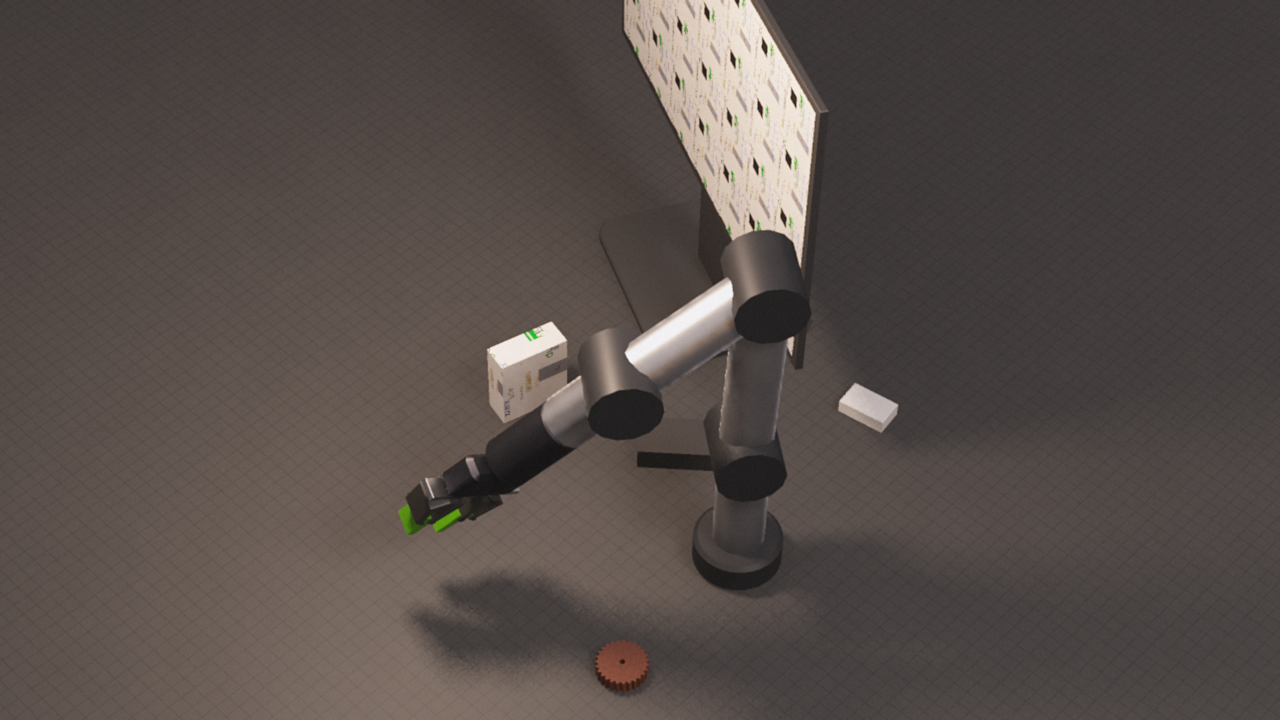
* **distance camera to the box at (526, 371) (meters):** 2.27
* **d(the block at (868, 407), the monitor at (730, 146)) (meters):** 0.30
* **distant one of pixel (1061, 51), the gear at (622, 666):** pixel (1061, 51)
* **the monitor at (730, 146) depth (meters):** 2.22
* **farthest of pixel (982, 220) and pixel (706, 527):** pixel (982, 220)
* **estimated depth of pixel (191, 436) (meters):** 2.29
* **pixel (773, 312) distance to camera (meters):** 1.91
